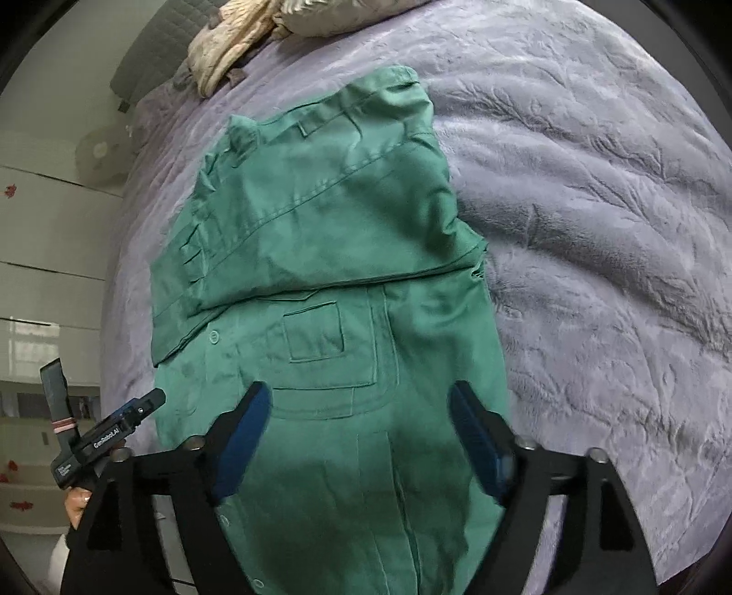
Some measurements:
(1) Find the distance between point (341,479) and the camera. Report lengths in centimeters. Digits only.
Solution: 17.1
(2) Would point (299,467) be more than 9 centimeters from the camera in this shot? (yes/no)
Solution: Yes.
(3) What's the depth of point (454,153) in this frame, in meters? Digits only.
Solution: 0.176
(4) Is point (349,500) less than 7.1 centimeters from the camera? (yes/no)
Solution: No.
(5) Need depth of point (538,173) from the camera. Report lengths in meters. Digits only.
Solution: 0.141
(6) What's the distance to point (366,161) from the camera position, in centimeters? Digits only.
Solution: 20.5
